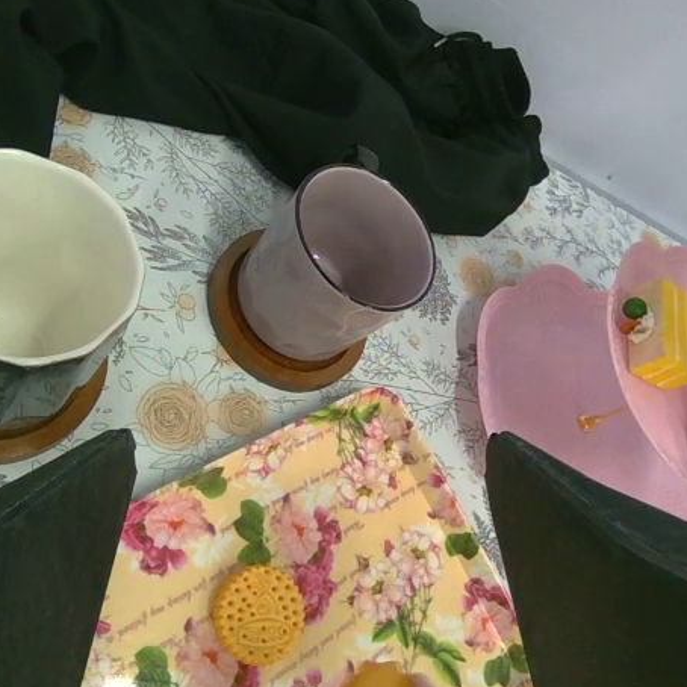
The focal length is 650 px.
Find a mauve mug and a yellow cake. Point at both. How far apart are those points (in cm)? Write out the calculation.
Mauve mug: at (351, 208), depth ≈ 38.0 cm
Yellow cake: at (663, 354), depth ≈ 39.5 cm
Offset across the image ≈ 20.9 cm
Depth offset = 39.5 - 38.0 = 1.5 cm
Distance = √(offset across the image² + depth offset²) = √(20.9² + 1.5²) = 21.0 cm
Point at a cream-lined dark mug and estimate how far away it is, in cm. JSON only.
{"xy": [3, 233], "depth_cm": 26.7}
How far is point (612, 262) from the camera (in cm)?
64.6
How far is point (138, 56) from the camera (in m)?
0.395
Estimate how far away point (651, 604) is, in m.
0.077
